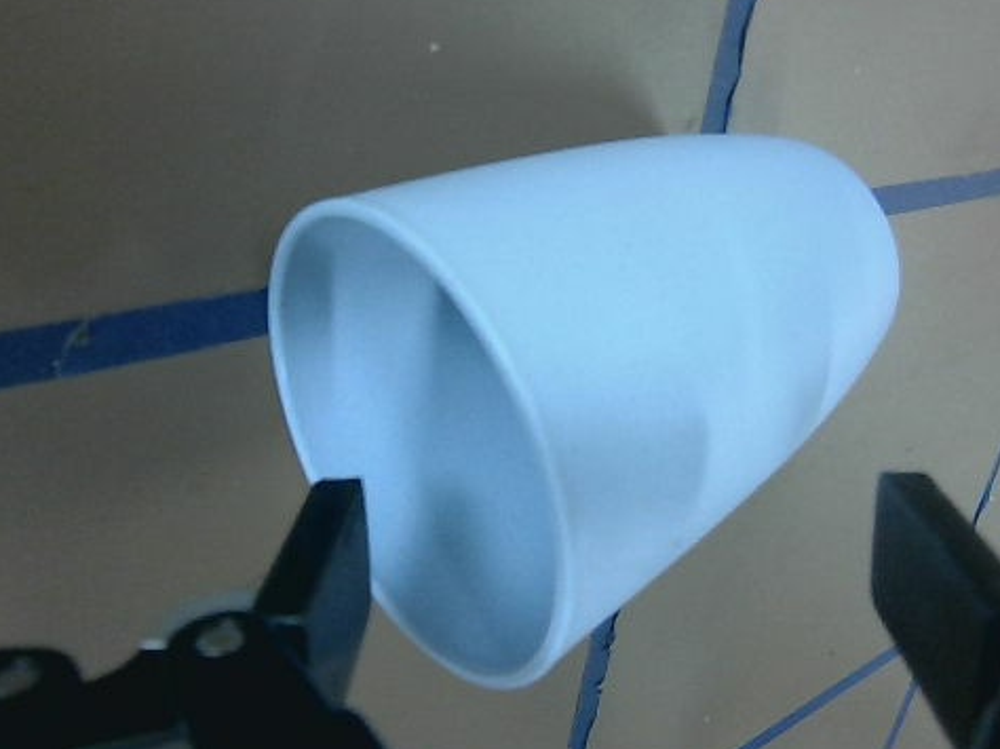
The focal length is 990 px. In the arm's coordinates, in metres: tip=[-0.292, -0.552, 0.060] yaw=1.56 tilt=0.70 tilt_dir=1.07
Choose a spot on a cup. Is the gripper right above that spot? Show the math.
Cup: at (560, 355)
Spot straight below the gripper: (622, 508)
Offset right in the image ≈ -0.014 m
Offset up in the image ≈ 0.038 m
Image right, in the arm's axes = (cos(yaw), sin(yaw)) = (cos(1.56), sin(1.56)) = (0.011, 1.000)
Image up, in the arm's axes = (-sin(yaw), cos(yaw)) = (-1.000, 0.011)
Move = offset right × image right + offset up × image up = -0.014 × (0.011, 1.000) + 0.038 × (-1.000, 0.011) = (-0.038, -0.014) m
Target = tip + move = (-0.292, -0.552) + (-0.038, -0.014) = (-0.330, -0.566) m
Distance to move = √((-0.038)² + (-0.014)²) = 0.040 m
Lined up (within 0.02 m)? 0.040 ≥ 0.02, so no
